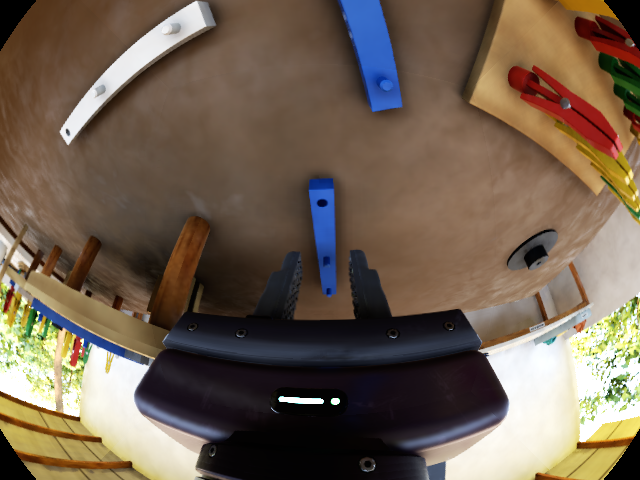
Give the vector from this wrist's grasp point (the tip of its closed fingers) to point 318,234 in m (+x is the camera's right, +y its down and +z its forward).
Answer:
(-0.005, -0.021, 0.011)

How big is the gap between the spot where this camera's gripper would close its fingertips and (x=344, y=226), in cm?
3.9

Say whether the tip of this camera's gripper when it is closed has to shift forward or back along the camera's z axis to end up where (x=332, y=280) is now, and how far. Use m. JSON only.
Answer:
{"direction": "forward", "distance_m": 0.071}

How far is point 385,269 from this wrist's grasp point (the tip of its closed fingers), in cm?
10.4

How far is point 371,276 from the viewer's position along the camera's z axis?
122 mm

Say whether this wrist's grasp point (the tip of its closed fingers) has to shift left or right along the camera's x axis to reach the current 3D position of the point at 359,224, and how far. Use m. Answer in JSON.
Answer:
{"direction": "right", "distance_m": 0.028}

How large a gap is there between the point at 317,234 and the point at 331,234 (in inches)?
0.43

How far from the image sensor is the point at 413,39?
0.072 metres

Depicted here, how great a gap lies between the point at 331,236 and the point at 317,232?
1.2 cm

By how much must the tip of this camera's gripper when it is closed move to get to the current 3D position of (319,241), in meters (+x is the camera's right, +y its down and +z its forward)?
(-0.004, -0.015, 0.018)

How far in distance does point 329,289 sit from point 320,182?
14.0 cm

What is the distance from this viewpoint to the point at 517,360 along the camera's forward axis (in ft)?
4.891

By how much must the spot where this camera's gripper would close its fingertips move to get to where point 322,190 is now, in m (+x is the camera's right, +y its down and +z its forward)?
(-0.002, -0.048, -0.024)

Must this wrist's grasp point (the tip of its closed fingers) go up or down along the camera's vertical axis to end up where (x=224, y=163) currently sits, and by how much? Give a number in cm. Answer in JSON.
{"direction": "up", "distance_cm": 6.8}

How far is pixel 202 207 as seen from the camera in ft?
0.546

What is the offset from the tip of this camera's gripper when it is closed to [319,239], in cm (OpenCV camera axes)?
(-0.4, -1.7, 1.6)

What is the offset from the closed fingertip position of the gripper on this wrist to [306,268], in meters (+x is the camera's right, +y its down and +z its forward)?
(-0.019, 0.014, 0.075)

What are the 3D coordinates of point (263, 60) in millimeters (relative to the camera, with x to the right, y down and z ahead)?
(-28, -90, 84)

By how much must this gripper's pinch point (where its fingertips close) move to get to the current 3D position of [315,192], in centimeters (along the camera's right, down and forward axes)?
(-0.7, -4.7, -2.2)

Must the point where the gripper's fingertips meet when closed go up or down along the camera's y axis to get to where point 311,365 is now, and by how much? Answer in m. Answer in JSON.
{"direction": "down", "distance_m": 0.020}
